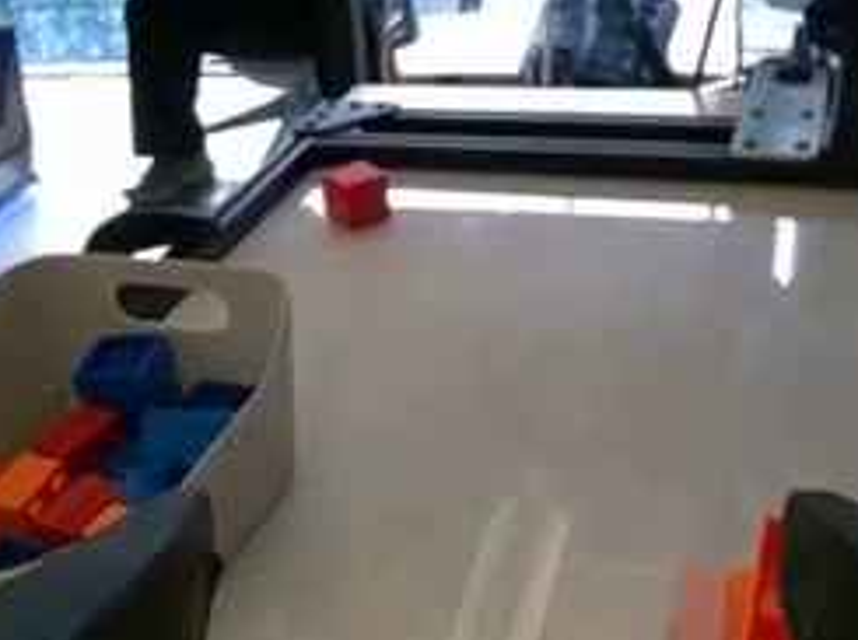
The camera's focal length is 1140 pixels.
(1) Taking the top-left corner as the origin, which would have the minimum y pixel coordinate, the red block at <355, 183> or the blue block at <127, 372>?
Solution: the red block
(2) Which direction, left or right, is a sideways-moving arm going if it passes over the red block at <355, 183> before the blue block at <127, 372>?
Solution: left
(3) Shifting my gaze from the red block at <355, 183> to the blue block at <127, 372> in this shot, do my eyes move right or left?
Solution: left
